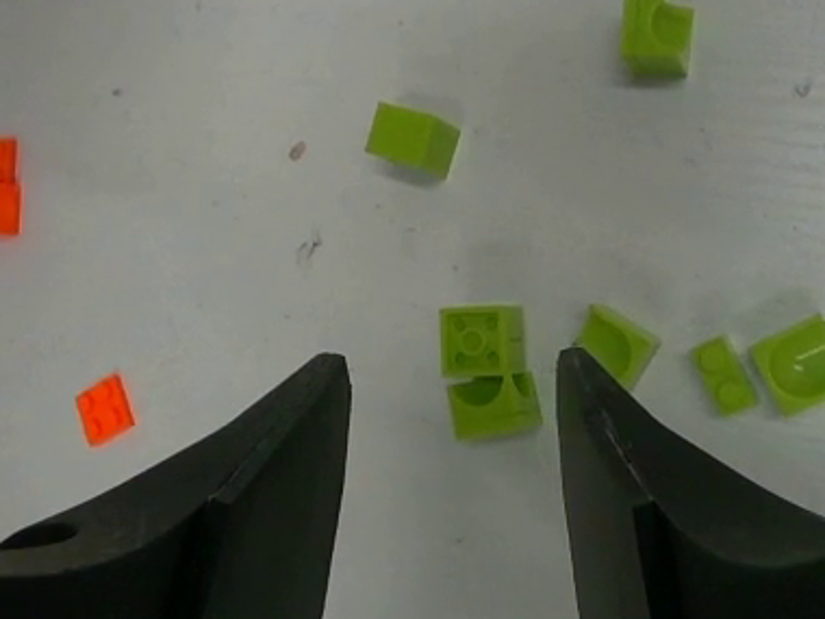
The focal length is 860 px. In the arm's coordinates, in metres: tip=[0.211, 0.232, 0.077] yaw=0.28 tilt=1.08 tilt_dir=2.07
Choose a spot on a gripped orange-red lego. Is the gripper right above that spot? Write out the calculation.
Gripped orange-red lego: at (103, 409)
Spot straight below the gripper: (557, 374)
Gap right in the picture ≈ -0.140 m
Gap up in the picture ≈ -0.008 m
Picture right, in the arm's axes = (cos(yaw), sin(yaw)) = (cos(0.28), sin(0.28)) = (0.961, 0.276)
Picture up, in the arm's axes = (-sin(yaw), cos(yaw)) = (-0.276, 0.961)
Move = gap right × picture right + gap up × picture up = -0.140 × (0.961, 0.276) + (-0.008) × (-0.276, 0.961) = (-0.132, -0.046) m
Target = tip + move = (0.211, 0.232) + (-0.132, -0.046) = (0.079, 0.186) m
Length of the move = √((-0.132)² + (-0.046)²) = 0.140 m
Lined up (within 0.02 m)? 0.140 ≥ 0.02, so no
